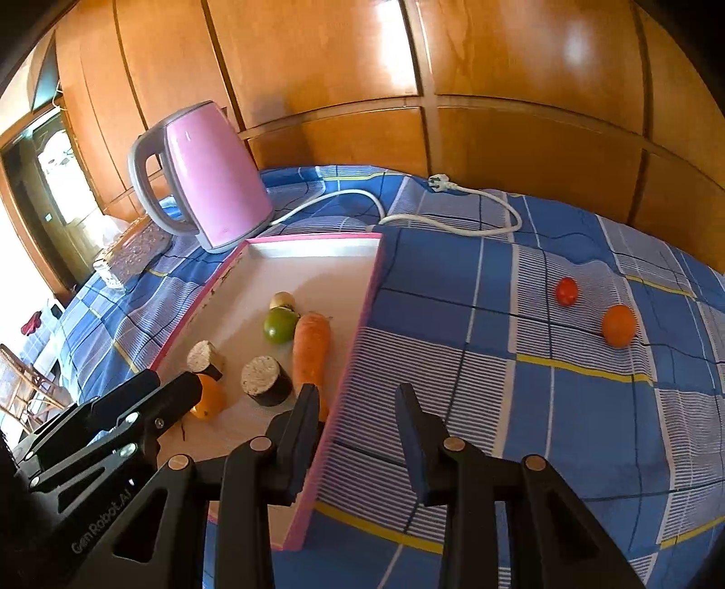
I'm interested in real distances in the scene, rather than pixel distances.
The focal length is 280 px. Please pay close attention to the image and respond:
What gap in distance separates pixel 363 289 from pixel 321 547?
228 millimetres

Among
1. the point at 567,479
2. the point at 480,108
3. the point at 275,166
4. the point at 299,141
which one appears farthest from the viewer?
the point at 275,166

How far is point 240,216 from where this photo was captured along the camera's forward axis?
0.382 meters

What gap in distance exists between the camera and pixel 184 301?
331 mm

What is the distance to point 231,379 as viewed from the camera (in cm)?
22.8

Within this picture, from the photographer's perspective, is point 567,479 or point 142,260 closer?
point 567,479

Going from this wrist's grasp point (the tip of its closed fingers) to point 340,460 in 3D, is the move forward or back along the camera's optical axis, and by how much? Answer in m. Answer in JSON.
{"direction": "forward", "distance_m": 0.040}

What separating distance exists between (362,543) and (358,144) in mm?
534

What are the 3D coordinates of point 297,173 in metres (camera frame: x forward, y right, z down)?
(0.482, -0.115, -0.277)

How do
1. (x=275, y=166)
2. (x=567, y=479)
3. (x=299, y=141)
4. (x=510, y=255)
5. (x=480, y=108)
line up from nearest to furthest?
(x=567, y=479) < (x=510, y=255) < (x=480, y=108) < (x=299, y=141) < (x=275, y=166)

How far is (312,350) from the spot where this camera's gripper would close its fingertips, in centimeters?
8.0

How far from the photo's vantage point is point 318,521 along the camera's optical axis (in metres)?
0.141

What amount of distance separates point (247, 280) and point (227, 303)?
4.2cm

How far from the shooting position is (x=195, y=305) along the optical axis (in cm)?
27.1

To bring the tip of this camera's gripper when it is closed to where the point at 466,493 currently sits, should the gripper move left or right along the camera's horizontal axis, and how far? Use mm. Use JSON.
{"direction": "right", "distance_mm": 26}

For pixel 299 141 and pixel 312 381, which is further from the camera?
pixel 299 141

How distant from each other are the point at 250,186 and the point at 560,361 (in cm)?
45.4

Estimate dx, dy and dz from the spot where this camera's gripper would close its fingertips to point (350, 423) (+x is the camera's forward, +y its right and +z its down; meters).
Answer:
(0.059, -0.005, 0.040)

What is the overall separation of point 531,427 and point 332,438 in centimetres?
14.3

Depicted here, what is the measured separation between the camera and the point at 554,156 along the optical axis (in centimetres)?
30.0

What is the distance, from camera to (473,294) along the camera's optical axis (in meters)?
0.256

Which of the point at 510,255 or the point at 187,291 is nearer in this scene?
the point at 510,255

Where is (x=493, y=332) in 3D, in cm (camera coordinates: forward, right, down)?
(22.3, 12.0, 1.4)

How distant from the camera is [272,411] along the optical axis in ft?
0.660

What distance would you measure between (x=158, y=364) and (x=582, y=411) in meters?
0.376

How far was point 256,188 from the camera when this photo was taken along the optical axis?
39.0cm

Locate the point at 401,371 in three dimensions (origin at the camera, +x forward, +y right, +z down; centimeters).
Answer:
(21.3, 3.5, 4.3)
